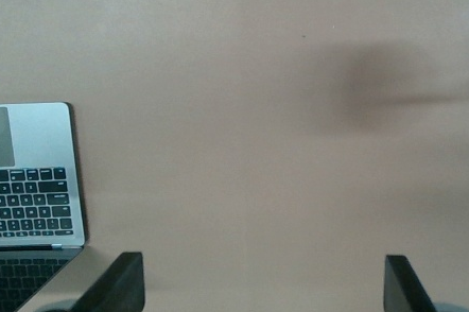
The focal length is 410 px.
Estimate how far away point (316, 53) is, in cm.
56.2
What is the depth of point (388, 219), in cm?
59.5
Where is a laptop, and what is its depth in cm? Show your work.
Pixel: (17, 202)
Endpoints: (19, 104), (19, 308)
Apparent size = 308 - 104 = 204 px
Actual size ~ 26.3 cm
Depth = focal length * actual size / apparent size = 410 * 26.3 / 204 = 52.9 cm
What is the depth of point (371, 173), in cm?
58.5
